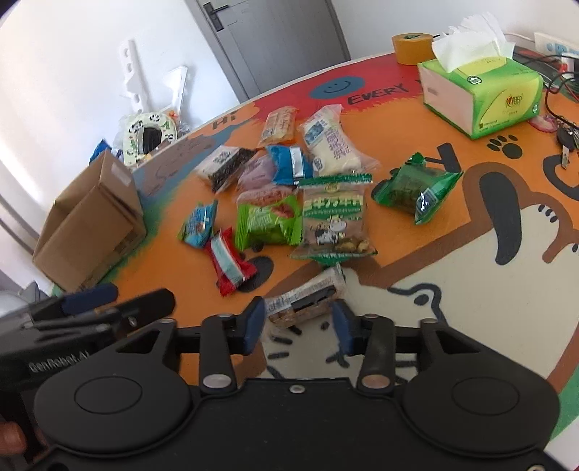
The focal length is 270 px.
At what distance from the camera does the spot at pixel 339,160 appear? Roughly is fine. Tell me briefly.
It's roughly 22 centimeters from the lens.

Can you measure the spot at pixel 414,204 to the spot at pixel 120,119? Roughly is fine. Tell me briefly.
About 180 centimeters.

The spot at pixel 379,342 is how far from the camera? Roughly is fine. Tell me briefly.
8 centimeters.

